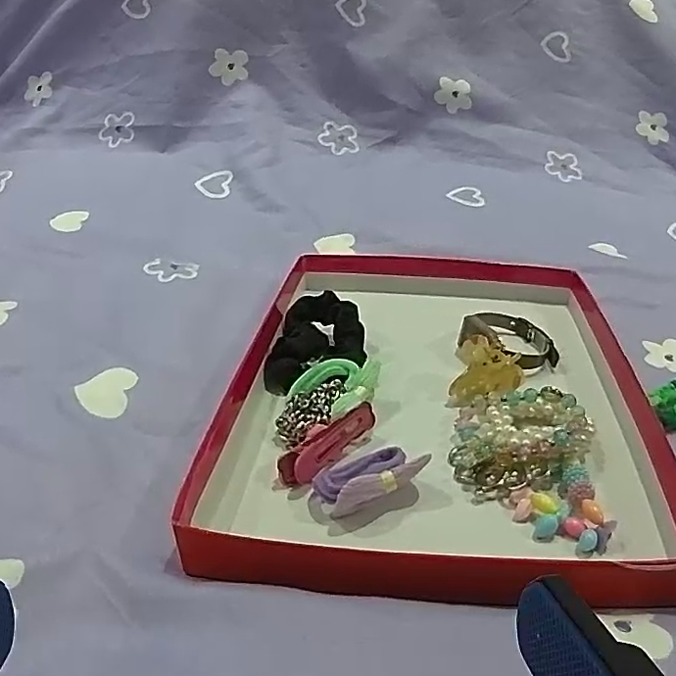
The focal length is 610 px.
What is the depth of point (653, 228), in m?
0.510
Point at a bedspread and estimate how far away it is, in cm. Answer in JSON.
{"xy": [143, 70], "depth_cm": 58.5}
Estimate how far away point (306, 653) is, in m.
0.188
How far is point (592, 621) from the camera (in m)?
0.087
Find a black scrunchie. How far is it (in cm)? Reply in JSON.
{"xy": [301, 344], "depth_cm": 35.3}
